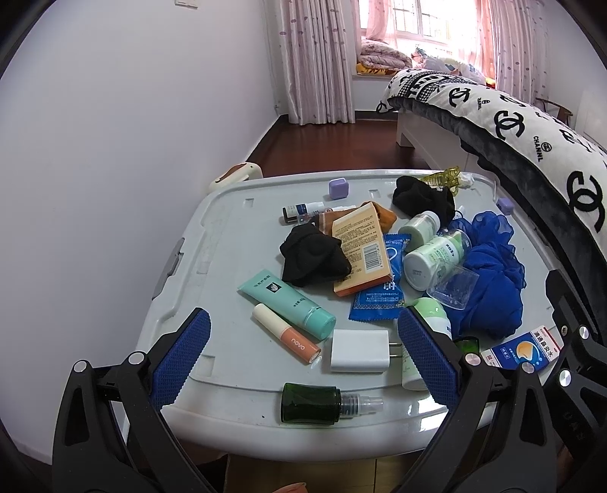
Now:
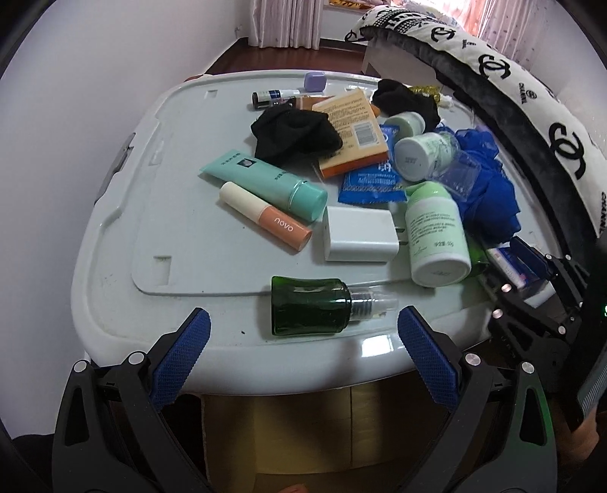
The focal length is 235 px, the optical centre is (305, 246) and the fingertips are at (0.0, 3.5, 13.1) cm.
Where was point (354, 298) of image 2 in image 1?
[343, 402]
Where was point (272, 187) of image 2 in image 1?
[291, 311]
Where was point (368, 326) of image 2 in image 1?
[359, 420]
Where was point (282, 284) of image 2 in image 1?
[292, 388]
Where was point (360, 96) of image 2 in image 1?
[371, 213]
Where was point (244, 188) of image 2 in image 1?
[272, 309]
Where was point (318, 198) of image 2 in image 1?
[327, 322]
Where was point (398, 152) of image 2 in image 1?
[406, 265]
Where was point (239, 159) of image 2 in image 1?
[268, 282]
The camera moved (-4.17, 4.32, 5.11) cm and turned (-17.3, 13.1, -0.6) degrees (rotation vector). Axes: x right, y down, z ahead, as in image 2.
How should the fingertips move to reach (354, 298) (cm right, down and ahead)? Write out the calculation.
Same point in image 1: (343, 402)
Lens distortion: too large to triangulate
Estimated depth ~ 14.6 cm
Right of the camera ~ 3.2 cm
Down from the camera ~ 3.4 cm
Offset = (right, down, depth) - fingertips = (3.2, 3.4, 14.6) - (0.0, 3.5, 13.1) = (3.2, -0.1, 1.5) cm
Would closing now pinch that exact spot? maybe
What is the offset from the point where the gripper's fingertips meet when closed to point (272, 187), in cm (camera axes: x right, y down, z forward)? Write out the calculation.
Same point in image 1: (291, 311)
Lens distortion: too large to triangulate
Estimated depth ~ 18.3 cm
Right of the camera ~ -2.6 cm
Down from the camera ~ -4.8 cm
Offset = (right, down, depth) - fingertips = (-2.6, -4.8, 18.3) - (0.0, 3.5, 13.1) = (-2.6, -8.3, 5.2) cm
Would closing now pinch that exact spot? no
